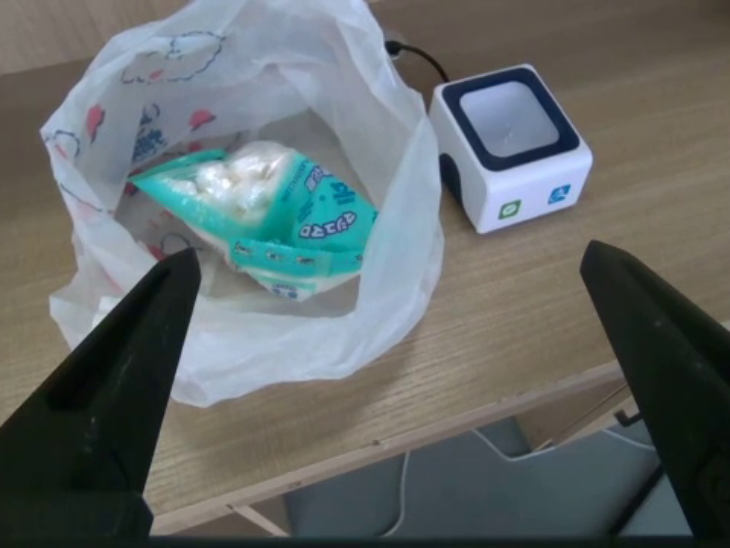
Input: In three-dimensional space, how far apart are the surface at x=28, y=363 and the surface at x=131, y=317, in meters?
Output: 0.303 meters
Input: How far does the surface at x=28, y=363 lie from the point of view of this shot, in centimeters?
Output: 32.9 centimeters
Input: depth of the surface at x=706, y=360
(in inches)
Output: 3.4 inches
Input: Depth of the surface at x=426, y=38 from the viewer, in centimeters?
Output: 54.7 centimeters
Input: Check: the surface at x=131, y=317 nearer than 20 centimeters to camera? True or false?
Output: true
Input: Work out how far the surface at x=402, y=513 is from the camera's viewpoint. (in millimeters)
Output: 933 millimeters
